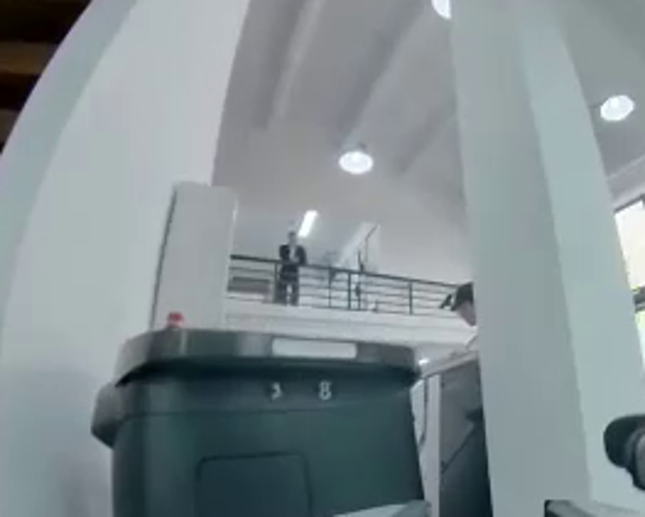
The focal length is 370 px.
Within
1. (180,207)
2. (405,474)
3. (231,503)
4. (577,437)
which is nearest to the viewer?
(577,437)

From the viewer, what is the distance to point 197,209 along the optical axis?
149.8 centimetres

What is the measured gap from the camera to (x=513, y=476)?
1.681 ft

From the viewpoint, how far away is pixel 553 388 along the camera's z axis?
1.567 ft

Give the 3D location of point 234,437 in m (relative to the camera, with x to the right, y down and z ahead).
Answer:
(-0.145, 0.256, 0.545)

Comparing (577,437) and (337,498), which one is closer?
(577,437)

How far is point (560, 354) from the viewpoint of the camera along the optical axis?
48.0 cm

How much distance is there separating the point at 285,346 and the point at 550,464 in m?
0.455

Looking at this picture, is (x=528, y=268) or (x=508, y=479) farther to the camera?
(x=528, y=268)

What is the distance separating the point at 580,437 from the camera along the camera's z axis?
1.291ft

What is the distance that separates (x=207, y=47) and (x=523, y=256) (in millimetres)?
928

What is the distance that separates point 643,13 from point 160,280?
7.229 feet

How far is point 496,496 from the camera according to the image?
544 mm

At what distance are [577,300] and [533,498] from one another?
0.346 m

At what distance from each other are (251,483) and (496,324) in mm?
528

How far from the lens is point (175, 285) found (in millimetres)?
1398

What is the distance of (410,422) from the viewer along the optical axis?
65.3 centimetres

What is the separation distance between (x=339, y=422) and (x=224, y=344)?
0.221 metres

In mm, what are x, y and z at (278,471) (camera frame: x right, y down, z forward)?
(-87, 317, 539)

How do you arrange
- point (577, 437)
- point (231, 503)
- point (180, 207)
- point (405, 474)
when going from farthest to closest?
point (180, 207) → point (405, 474) → point (231, 503) → point (577, 437)

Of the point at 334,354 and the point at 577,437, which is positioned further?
the point at 334,354

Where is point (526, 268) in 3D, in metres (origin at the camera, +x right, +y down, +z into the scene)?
(0.373, 0.010, 0.624)

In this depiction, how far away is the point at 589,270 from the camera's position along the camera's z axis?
49.9cm
